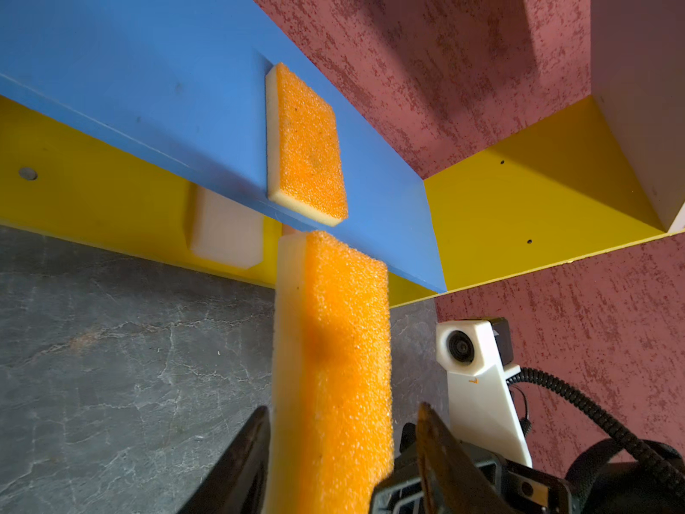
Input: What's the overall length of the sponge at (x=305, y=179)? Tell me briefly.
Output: That's around 0.116 m.
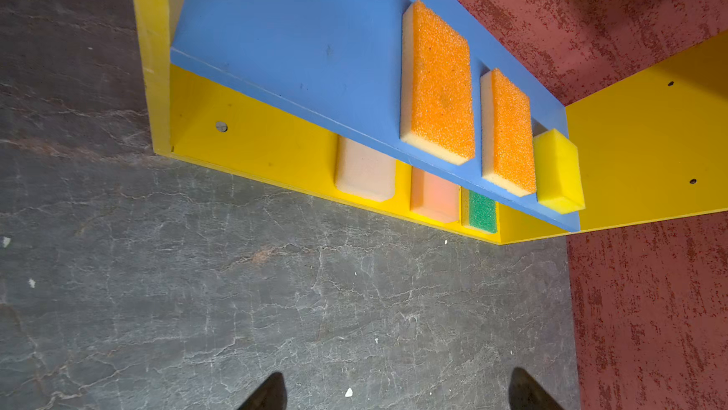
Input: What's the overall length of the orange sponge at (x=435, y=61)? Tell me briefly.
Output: That's around 0.119 m.
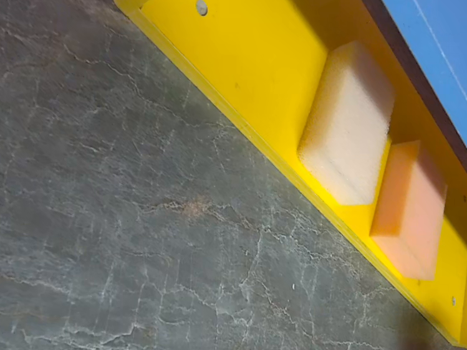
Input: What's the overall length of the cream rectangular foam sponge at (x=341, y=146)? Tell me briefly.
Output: That's around 0.120 m.
